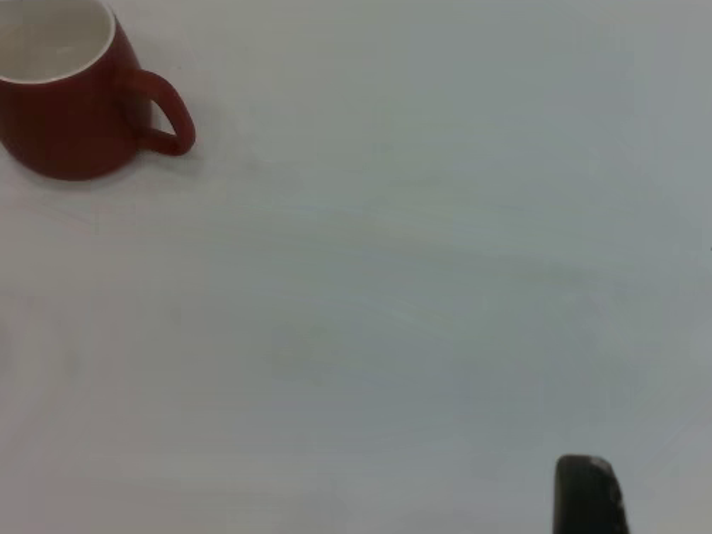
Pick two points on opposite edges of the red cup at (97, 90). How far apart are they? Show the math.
Actual size ≈ 10.6 cm
Endpoints: (97, 0), (97, 176)
Size in the image = 176 - 0 = 176 px
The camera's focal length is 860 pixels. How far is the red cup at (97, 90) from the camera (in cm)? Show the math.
Depth = focal length * actual size / size in the image = 860 * 10.6 / 176 = 51.8 cm
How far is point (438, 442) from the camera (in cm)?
48.5
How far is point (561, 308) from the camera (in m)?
0.535
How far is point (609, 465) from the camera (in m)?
0.486
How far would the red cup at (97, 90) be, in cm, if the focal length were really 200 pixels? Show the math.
Depth = focal length * actual size / size in the image = 200 * 10.6 / 176 = 12.0 cm
